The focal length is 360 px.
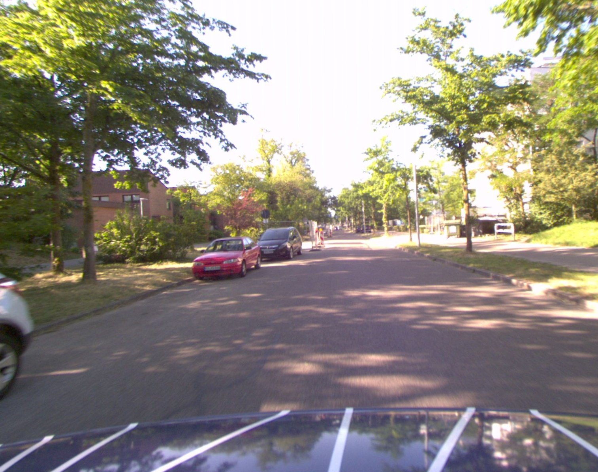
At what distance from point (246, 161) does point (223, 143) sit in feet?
139

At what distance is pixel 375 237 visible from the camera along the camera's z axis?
40492 millimetres

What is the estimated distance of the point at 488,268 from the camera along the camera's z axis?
11.0 metres

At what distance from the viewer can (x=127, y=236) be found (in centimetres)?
1875

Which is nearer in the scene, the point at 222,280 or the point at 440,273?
the point at 440,273

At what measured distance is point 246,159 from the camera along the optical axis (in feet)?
176

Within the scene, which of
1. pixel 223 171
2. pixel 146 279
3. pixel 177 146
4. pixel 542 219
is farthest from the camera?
pixel 223 171

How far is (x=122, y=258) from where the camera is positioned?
1857cm

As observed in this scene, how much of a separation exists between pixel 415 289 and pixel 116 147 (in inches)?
425

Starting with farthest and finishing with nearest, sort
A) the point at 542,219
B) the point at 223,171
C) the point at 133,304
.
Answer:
1. the point at 223,171
2. the point at 542,219
3. the point at 133,304

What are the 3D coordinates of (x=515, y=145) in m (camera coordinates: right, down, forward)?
(16.24, -6.79, 24.64)

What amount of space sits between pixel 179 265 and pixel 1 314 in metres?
13.5

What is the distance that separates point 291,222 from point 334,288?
36.2 metres

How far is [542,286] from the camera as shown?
7841mm

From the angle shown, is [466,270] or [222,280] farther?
[222,280]

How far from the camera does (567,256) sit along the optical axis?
12.3 meters

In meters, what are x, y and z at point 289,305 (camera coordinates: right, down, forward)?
(-0.14, 1.51, 7.92)

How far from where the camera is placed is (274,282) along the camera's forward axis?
1142cm

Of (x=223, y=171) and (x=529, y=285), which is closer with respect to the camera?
(x=529, y=285)

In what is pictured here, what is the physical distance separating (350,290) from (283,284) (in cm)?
244

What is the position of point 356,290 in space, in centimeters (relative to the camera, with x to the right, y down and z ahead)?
(156, 141, 923)

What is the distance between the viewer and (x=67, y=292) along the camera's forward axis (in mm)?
10695

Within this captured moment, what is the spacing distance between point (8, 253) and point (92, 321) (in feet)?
17.0
